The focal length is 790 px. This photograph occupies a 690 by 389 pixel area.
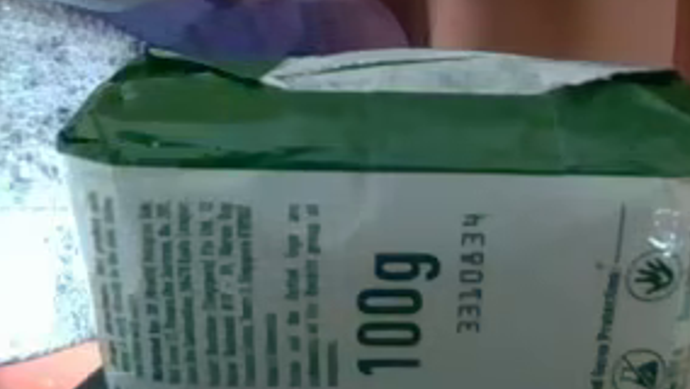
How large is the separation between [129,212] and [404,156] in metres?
0.022

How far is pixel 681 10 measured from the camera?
16.0 cm

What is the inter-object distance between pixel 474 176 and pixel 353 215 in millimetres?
10

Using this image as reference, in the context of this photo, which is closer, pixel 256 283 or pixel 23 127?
pixel 256 283

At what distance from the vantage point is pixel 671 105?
6.5 cm

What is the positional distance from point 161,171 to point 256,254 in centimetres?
1.0

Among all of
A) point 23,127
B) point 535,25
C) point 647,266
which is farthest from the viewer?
point 535,25

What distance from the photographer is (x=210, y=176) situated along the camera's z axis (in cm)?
6.2

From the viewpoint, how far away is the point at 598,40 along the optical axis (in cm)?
16.7

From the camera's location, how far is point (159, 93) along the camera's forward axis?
0.067 m

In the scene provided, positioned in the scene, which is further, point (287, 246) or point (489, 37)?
point (489, 37)

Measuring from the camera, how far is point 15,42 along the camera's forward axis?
0.342 ft

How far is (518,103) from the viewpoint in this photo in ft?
0.215

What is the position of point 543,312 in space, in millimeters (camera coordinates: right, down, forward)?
(16, 10, 65)

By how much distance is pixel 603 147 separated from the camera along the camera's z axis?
61 millimetres

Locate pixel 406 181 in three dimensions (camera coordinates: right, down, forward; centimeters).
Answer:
(0.5, -0.1, 6.1)

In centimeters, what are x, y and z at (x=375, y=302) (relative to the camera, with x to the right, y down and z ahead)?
(0.3, 0.9, 6.6)

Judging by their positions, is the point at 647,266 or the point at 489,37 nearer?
the point at 647,266

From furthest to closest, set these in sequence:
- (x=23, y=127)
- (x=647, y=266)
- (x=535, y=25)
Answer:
(x=535, y=25) → (x=23, y=127) → (x=647, y=266)

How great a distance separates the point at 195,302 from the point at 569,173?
3.2 centimetres

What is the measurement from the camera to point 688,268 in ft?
0.204

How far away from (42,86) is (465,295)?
0.221 feet
